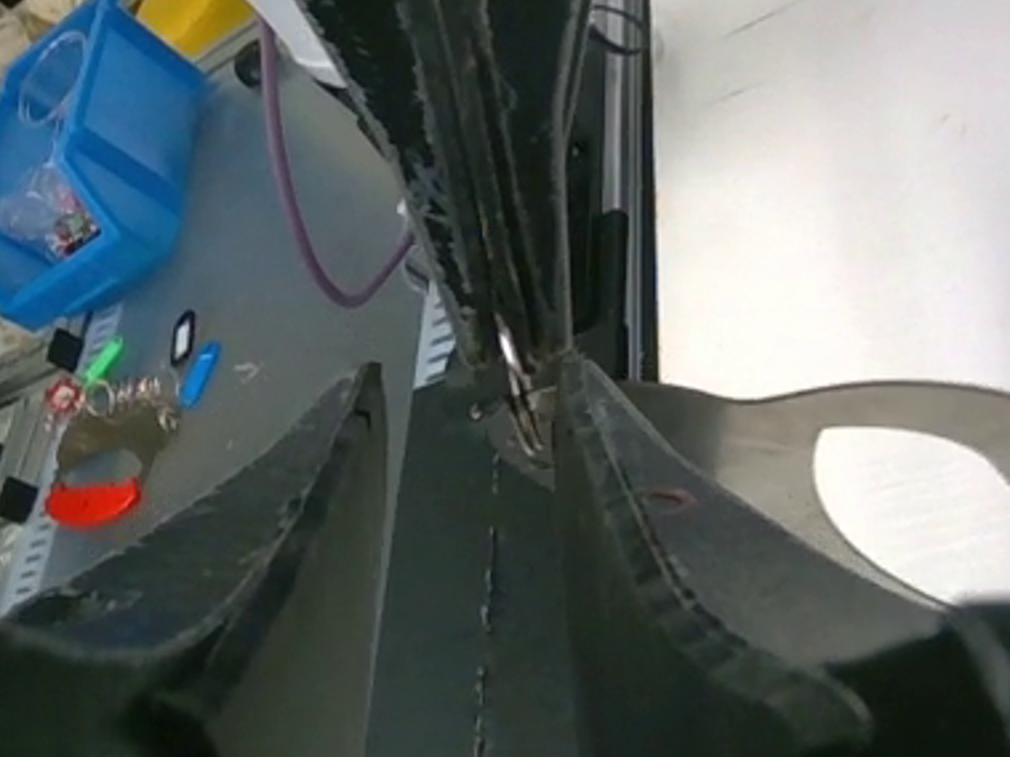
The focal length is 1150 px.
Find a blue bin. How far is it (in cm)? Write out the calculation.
Position in the image: (97, 91)
Edges: (28, 325), (138, 25)
Apparent size = √((138 - 28)² + (325 - 25)²) = 320 px
Physical size ≈ 25.4 cm
Distance = focal length · physical size / apparent size = 1150 · 25.4 / 320 = 91.3 cm
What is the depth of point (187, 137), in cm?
93.3
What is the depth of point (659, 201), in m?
0.555
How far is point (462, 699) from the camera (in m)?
0.483
